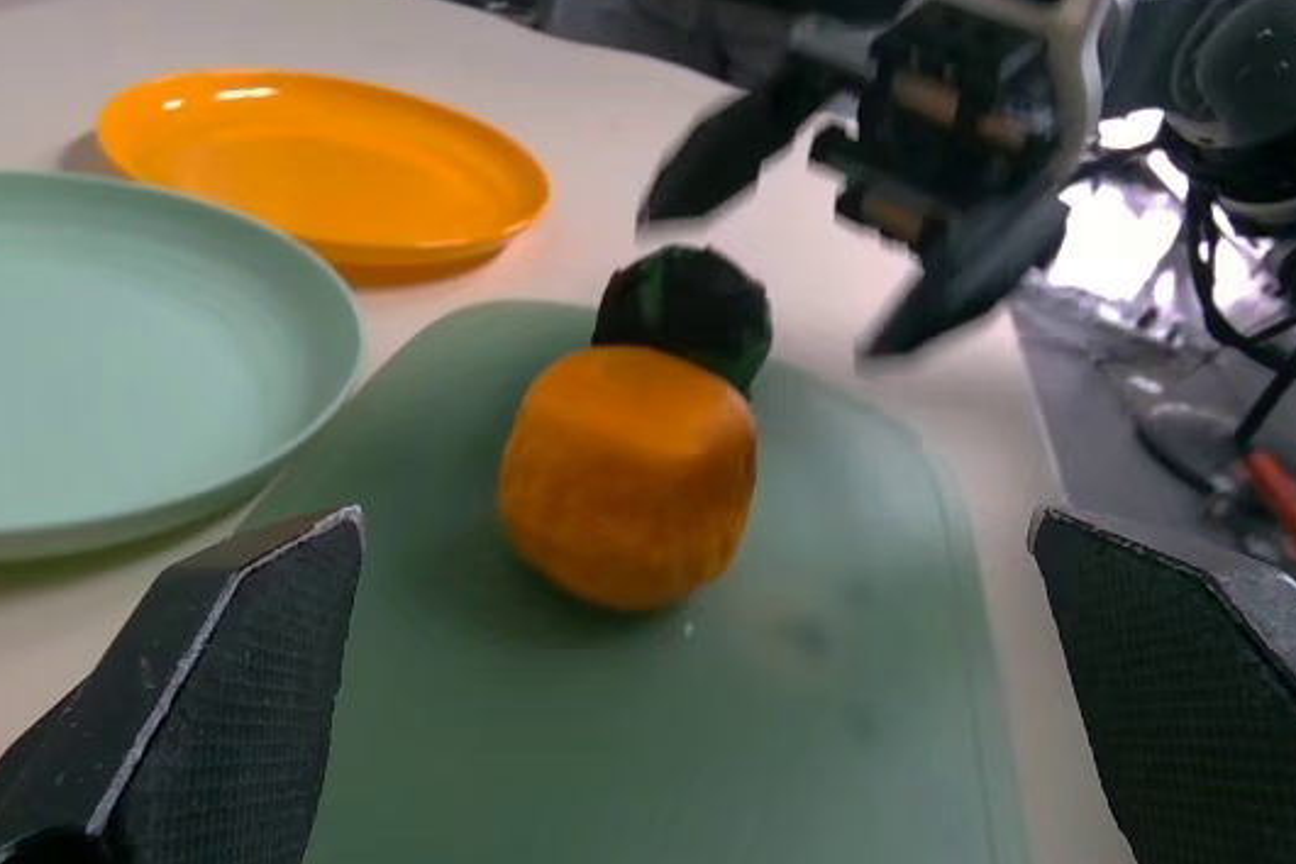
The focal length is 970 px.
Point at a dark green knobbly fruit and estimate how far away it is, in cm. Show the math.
Position in the image: (684, 308)
Opposite edges: (608, 282), (773, 336)
Size in the image = sqrt((773 - 608)^2 + (336 - 282)^2) = 174 px
Physical size: about 5.8 cm
Depth = focal length * physical size / size in the image = 970 * 5.8 / 174 = 32.3 cm
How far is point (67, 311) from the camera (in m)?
0.310
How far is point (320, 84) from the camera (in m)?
0.508
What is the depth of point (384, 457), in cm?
29.1
